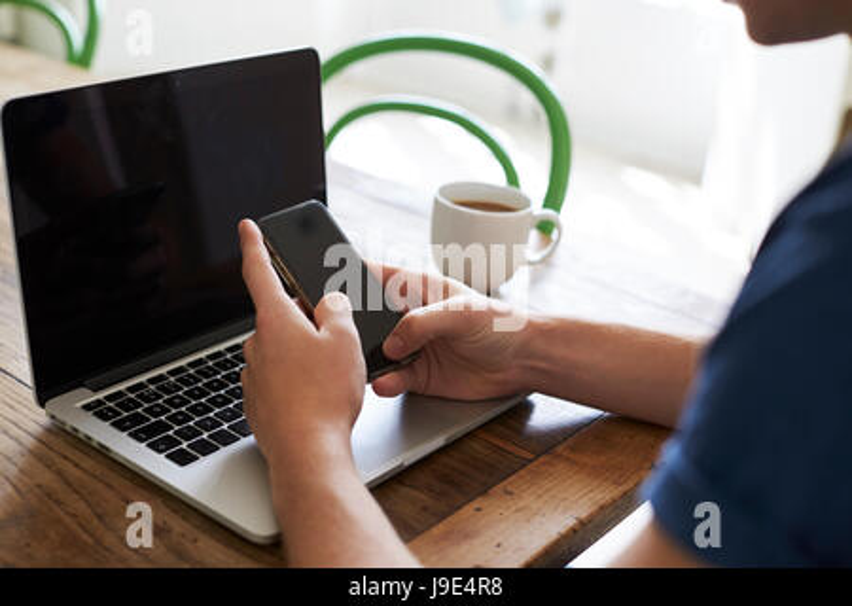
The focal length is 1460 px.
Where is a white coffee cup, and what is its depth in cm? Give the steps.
Position in the image: (487, 233)
Endpoints: (432, 230), (561, 237)
Apparent span = sqrt((561 - 432)**2 + (237 - 230)**2) = 129 px
True span ~ 10.6 cm
Distance from the camera = focal length * true span / apparent span = 1460 * 10.6 / 129 = 120.0 cm
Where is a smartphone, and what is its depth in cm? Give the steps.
Position in the image: (330, 271)
Endpoints: (279, 213), (404, 364)
Apparent span = sqrt((404 - 279)**2 + (364 - 213)**2) = 196 px
True span ~ 13.3 cm
Distance from the camera = focal length * true span / apparent span = 1460 * 13.3 / 196 = 99.1 cm
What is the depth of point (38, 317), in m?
0.942
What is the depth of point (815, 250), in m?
0.689
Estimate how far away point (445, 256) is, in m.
1.206
